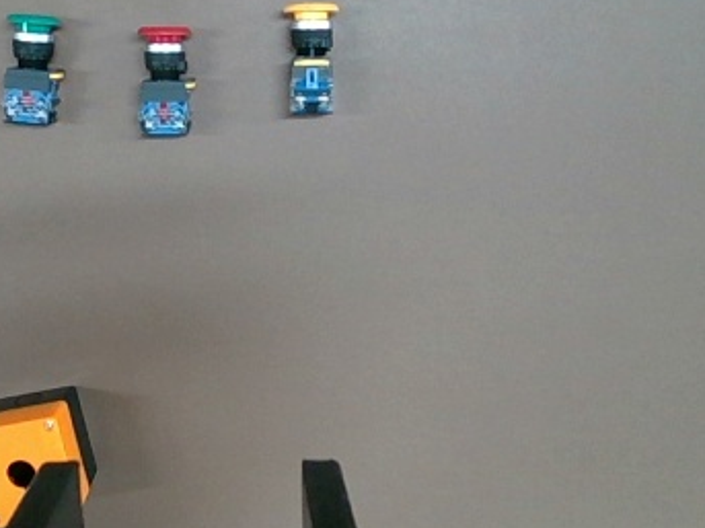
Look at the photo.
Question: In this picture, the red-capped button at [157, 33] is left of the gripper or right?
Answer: Left

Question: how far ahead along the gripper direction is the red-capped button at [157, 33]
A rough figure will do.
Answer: 42 cm

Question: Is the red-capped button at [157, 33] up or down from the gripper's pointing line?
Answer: Up

